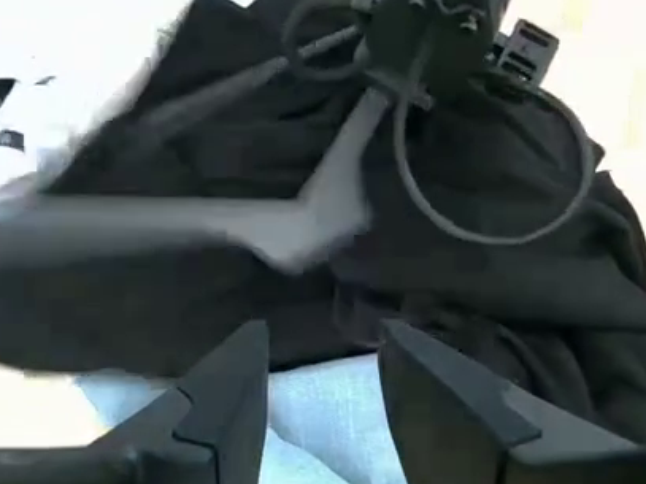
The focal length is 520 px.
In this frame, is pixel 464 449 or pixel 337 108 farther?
pixel 337 108

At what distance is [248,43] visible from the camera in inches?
15.61

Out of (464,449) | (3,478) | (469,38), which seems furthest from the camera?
(469,38)

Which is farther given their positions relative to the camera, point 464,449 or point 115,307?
point 115,307

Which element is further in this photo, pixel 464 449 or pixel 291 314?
pixel 291 314

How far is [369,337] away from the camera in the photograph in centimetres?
33.6

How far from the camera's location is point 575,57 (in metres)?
0.493

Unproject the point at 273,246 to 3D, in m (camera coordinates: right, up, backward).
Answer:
(-0.035, -0.004, -0.360)

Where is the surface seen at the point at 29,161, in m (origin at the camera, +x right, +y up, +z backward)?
(-0.199, 0.055, -0.333)

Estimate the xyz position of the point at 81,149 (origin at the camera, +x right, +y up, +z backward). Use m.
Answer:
(-0.168, 0.064, -0.346)

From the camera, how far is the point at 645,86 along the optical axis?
1.625 feet

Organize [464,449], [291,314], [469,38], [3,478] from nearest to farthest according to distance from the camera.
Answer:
[3,478], [464,449], [469,38], [291,314]

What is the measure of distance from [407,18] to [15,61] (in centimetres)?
27.6

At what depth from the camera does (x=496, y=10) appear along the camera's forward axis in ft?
0.848

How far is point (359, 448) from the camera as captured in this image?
0.288 m

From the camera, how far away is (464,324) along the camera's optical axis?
33.0 centimetres

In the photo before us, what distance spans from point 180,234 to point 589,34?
421mm

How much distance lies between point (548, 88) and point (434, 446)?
18.58 inches

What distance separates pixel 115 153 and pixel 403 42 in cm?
20.9

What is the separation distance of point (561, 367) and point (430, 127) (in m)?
0.191

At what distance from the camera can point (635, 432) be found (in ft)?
1.101

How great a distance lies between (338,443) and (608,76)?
0.416 m

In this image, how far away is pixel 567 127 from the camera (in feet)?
1.447
